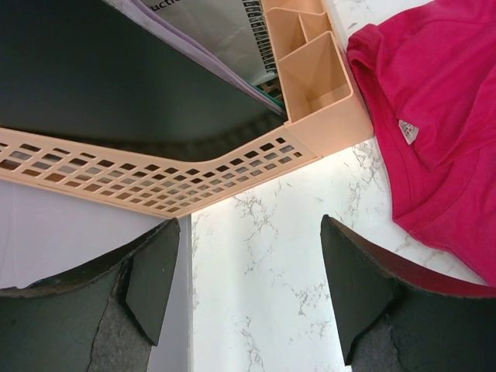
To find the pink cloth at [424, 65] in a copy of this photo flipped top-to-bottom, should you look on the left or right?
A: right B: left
A
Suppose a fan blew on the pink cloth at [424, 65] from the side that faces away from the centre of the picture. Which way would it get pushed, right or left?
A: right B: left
B
